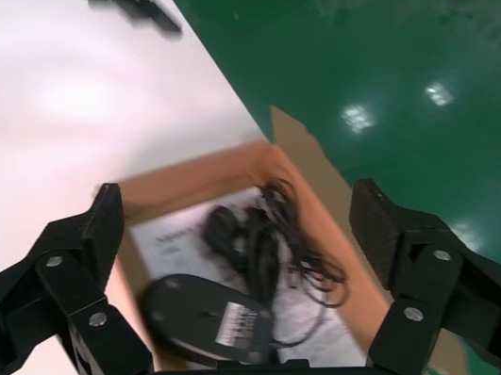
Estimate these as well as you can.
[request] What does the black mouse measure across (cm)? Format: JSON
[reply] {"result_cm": 5.8}
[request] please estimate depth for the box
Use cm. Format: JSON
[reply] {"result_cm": 36.9}
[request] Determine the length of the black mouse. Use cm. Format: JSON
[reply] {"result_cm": 10.3}
